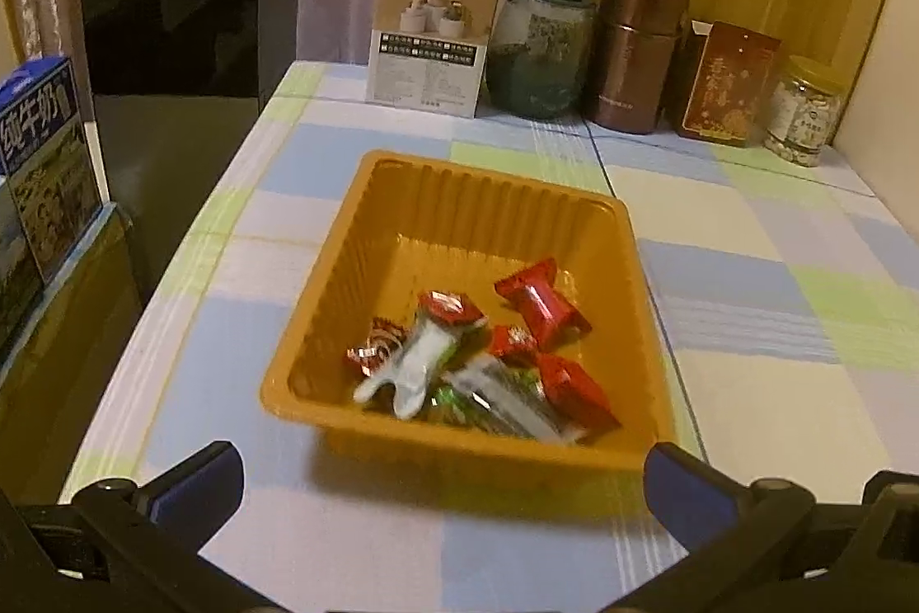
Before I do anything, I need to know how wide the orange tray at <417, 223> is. 21.3 cm wide.
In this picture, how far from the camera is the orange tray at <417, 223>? Its depth is about 50.1 cm.
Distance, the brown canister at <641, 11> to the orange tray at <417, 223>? Looks like 41.6 cm.
